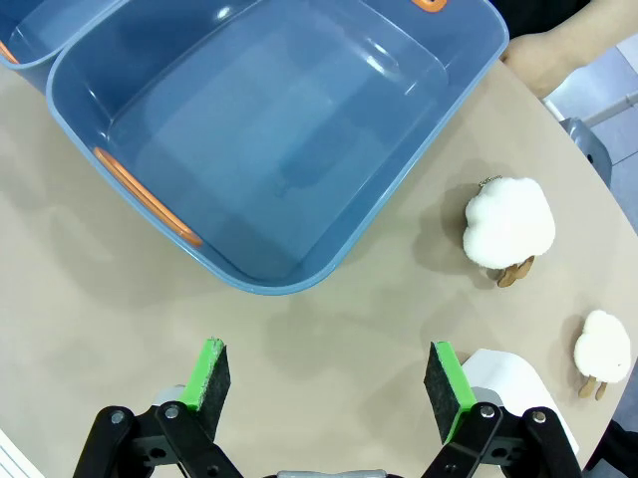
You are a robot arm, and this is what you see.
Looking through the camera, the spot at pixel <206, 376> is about 4.7 in away.
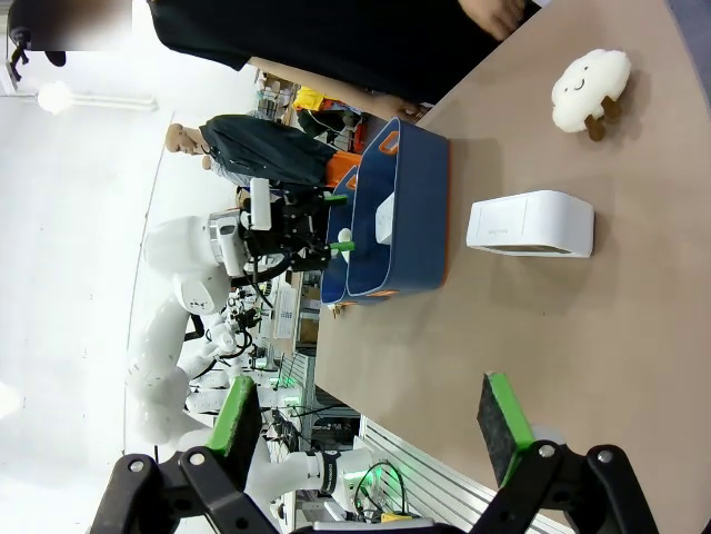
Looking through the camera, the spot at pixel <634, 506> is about 2.8 in away.
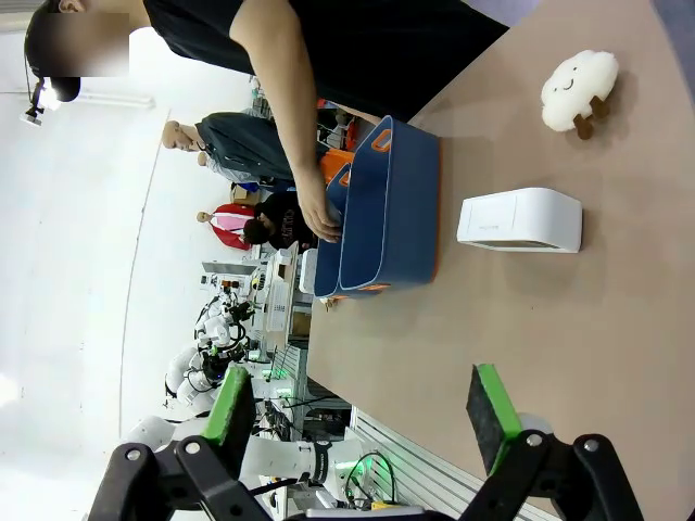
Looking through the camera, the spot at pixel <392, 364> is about 27.4 in away.
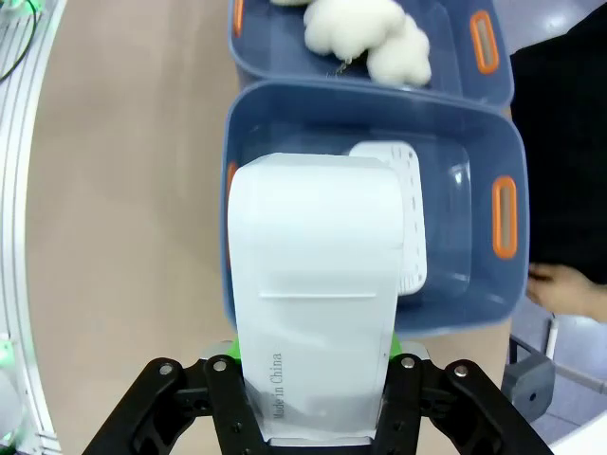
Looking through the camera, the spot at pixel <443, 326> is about 11.0 in away.
